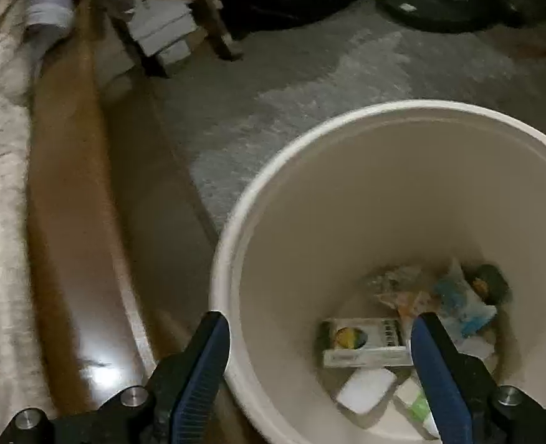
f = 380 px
Input: Now determine: the brown wooden rail at <62, 218> or the white trash bin at <530, 212>, which is farther from the camera?
Output: The white trash bin
Input: which one is more distant the spot at pixel <92, 75> or the spot at pixel <230, 68>
Output: The spot at pixel <230, 68>
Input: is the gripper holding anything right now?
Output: No, nothing is visibly held between the fingers.
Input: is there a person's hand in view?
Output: no, none visible
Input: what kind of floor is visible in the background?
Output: a grey, mottled floor
Input: How far is the spot at pixel <317, 290> from me, looking through this camera? Answer in millimeters.
Output: 356 mm
Input: Determine whether the spot at <464, 299> is positioned at a distance of less than 860 mm from the camera. (Y/N)
Output: Y
